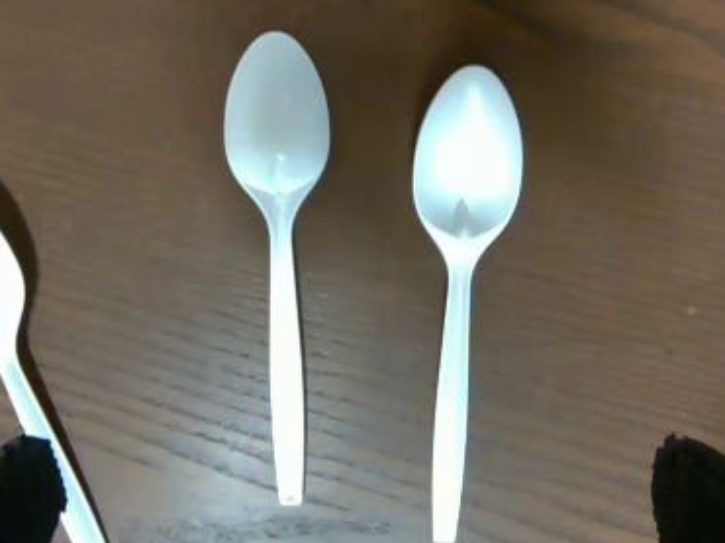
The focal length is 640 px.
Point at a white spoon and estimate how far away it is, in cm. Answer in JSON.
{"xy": [275, 100], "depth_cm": 22.3}
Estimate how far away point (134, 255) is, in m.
0.232
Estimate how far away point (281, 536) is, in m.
0.233
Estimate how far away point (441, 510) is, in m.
0.233
